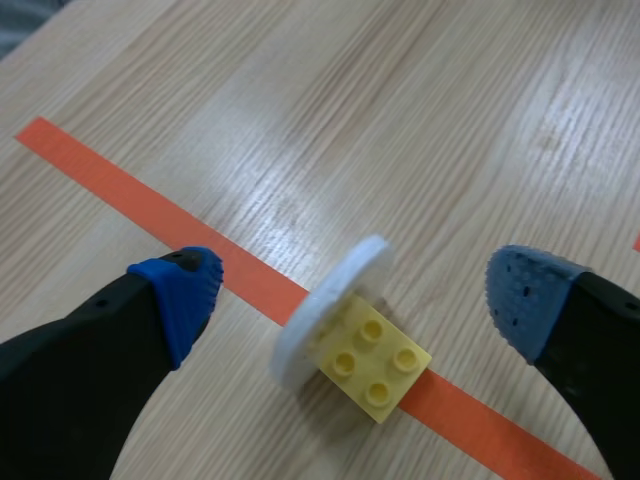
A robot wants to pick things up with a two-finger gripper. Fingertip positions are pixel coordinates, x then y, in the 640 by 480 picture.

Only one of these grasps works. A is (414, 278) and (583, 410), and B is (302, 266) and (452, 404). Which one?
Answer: B

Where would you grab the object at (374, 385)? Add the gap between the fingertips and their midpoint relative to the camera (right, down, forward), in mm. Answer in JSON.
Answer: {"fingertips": [[305, 284], [445, 391]], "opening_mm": 74, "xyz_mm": [20, 37, 168]}

